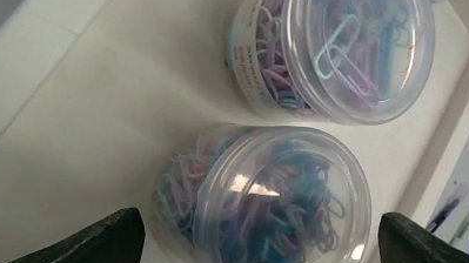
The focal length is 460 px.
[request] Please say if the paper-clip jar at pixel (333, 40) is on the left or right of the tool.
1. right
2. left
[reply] 1.
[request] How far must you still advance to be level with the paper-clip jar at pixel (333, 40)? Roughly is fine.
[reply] 4 centimetres.
